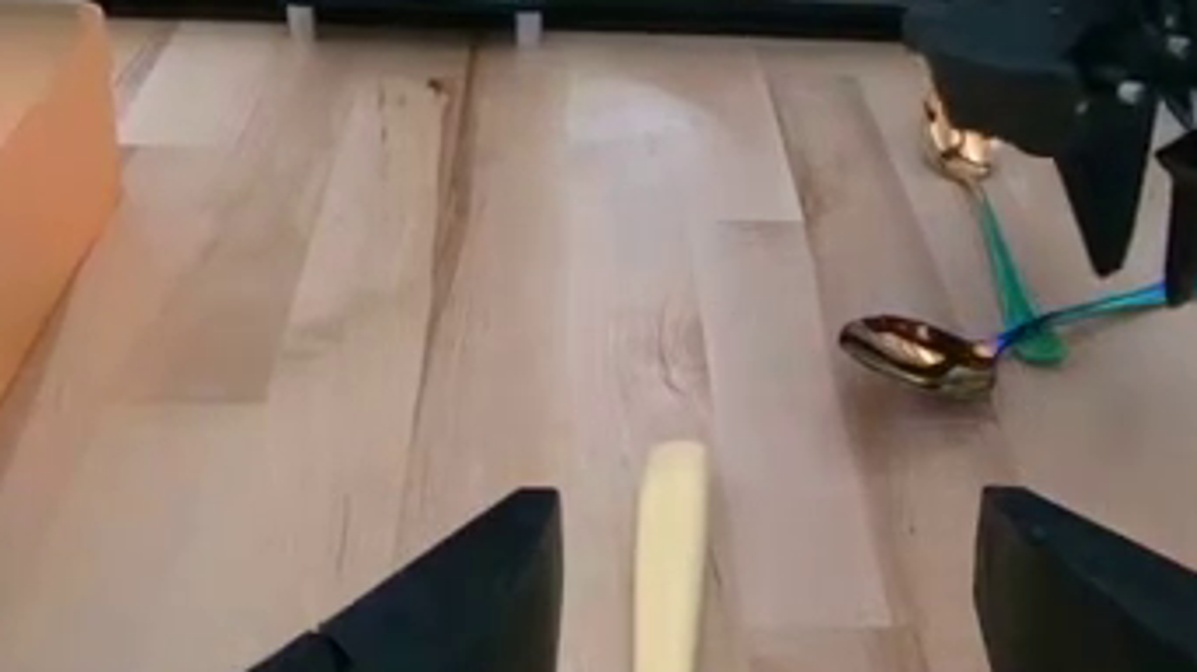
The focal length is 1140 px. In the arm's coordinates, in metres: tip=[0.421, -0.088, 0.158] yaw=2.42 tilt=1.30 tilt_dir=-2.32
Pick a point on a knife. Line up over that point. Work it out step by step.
Knife: at (673, 495)
Where the gripper would land: below the picture
Offset right in the picture ≈ 0.002 m
Offset up in the picture ≈ 0.156 m
Picture right, in the arm's axes = (cos(yaw), sin(yaw)) = (cos(2.42), sin(2.42)) = (-0.751, 0.661)
Picture up, in the arm's axes = (-sin(yaw), cos(yaw)) = (-0.661, -0.751)
Move = offset right * picture right + offset up * picture up = 0.002 * (-0.751, 0.661) + 0.156 * (-0.661, -0.751) = (-0.105, -0.116) m
Goal = tip + move = (0.421, -0.088) + (-0.105, -0.116) = (0.316, -0.204) m
Distance to move = sqrt((-0.105)^2 + (-0.116)^2) = 0.156 m
Already lined up (within 0.02 m)? 0.156 >= 0.02, so no
